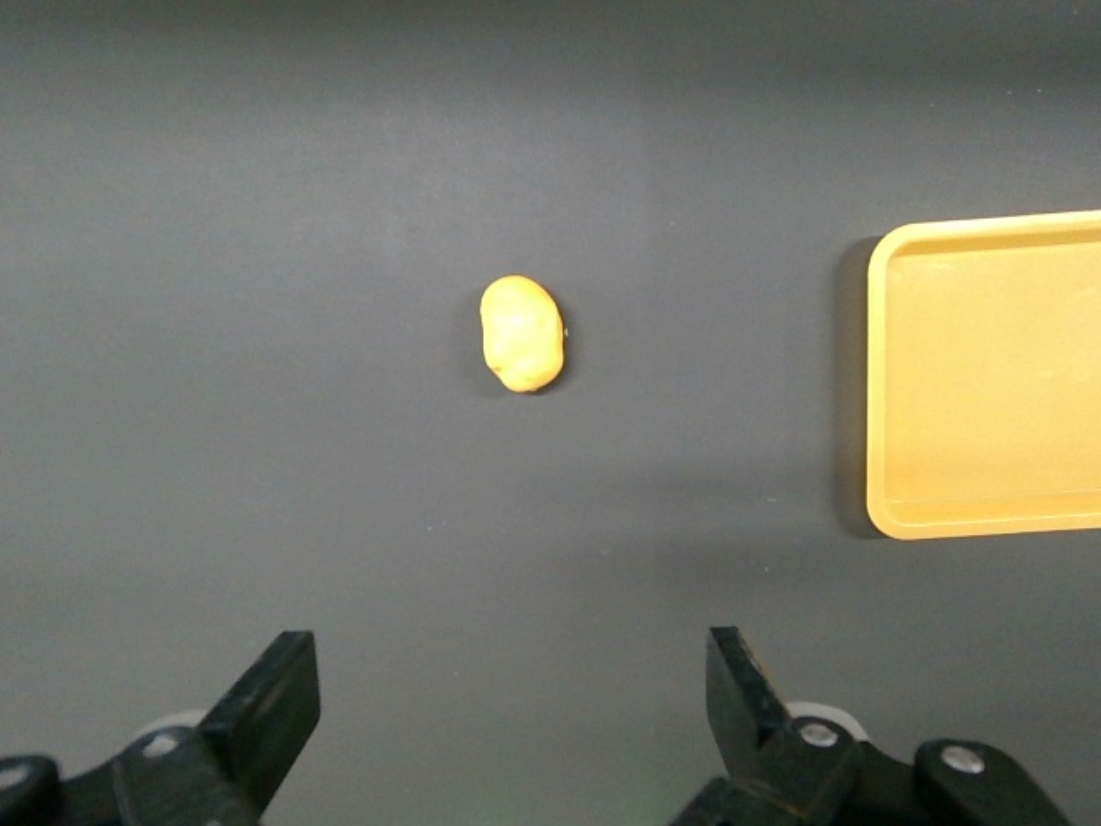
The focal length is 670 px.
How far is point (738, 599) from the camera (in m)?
0.611
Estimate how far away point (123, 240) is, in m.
0.571
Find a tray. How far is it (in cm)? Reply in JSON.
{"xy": [984, 308], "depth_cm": 56.0}
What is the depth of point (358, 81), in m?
0.547
